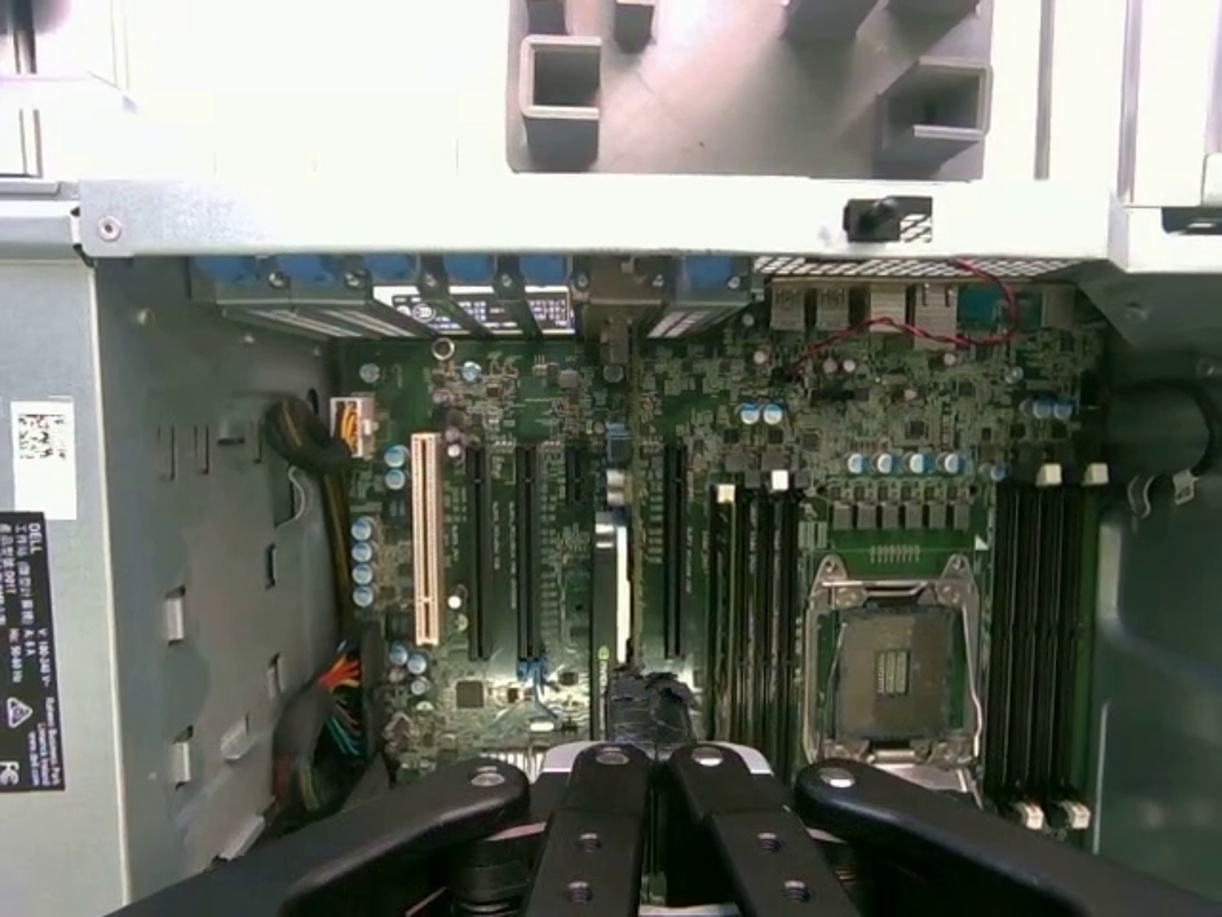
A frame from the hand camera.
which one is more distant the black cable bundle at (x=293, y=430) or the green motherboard The green motherboard
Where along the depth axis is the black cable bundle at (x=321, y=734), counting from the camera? 279 mm
